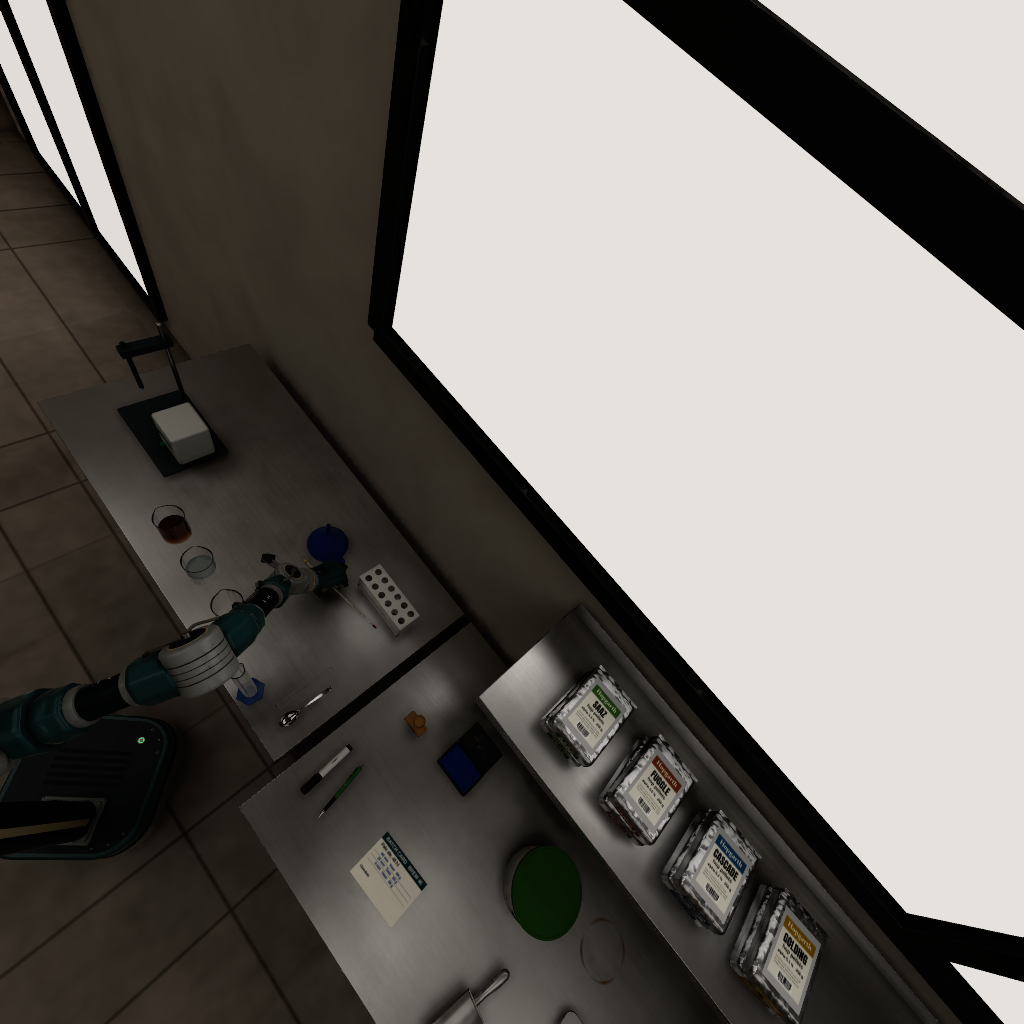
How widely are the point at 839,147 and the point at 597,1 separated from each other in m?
0.310

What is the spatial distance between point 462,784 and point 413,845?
0.168 meters

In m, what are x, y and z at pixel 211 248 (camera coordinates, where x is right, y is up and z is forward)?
(-1.018, 0.893, 1.624)

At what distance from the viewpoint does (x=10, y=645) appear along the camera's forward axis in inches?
69.62

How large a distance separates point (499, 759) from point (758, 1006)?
2.232 feet

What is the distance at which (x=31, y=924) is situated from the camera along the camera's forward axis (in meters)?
1.471

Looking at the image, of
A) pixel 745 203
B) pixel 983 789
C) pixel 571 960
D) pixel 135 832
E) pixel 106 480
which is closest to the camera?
pixel 745 203

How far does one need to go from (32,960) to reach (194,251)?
2.338 metres

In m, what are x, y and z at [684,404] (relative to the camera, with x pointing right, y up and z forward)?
(0.235, 0.146, 0.652)

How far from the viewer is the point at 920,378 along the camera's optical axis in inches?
18.25

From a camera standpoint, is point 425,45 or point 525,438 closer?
point 425,45

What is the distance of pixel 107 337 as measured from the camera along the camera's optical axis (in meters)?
2.478

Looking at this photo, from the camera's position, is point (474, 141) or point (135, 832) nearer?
point (474, 141)

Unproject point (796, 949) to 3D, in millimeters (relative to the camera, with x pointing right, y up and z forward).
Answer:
(499, -768, 841)

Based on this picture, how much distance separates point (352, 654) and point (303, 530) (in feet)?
1.302

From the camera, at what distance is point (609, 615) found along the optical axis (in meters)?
1.020

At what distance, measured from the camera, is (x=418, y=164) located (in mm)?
784

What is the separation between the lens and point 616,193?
1.913 feet

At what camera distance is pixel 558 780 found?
0.910 meters

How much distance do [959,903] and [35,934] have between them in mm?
2362

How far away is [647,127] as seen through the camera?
52.6cm

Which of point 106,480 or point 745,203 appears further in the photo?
point 106,480

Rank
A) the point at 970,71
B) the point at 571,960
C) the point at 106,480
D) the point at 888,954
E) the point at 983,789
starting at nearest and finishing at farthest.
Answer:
the point at 970,71 < the point at 983,789 < the point at 888,954 < the point at 571,960 < the point at 106,480
